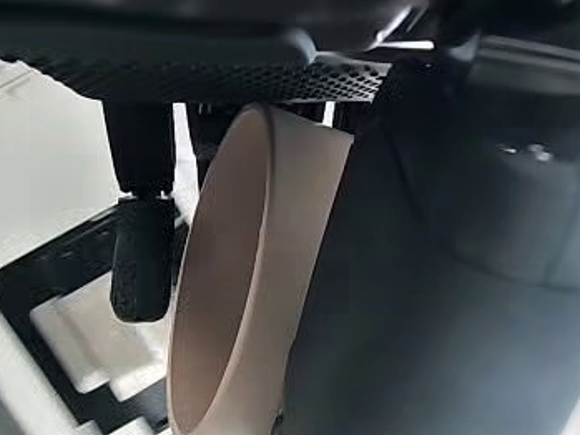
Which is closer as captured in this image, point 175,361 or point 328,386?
point 328,386

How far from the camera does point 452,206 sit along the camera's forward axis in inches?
2.43

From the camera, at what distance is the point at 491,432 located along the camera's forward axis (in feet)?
0.238

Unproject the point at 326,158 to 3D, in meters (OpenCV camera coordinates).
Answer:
(0.007, -0.012, 0.104)

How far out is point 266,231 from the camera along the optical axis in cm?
9.4

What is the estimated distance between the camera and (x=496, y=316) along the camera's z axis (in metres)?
0.066

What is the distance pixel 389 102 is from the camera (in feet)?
0.230

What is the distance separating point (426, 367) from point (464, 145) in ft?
0.099

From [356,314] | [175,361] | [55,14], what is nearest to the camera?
[55,14]

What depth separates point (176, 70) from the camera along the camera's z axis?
8.1 cm

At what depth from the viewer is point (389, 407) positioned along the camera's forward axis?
7.2cm

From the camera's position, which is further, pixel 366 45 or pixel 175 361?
pixel 175 361

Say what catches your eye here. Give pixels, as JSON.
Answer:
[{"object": "cup", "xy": [248, 283]}]

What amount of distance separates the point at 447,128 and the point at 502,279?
0.020 metres

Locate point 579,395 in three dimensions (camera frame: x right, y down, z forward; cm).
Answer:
(4.1, 2.5, 7.4)

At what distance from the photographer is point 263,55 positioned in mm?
61

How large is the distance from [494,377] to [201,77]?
0.064 m

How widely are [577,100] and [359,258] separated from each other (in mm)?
33
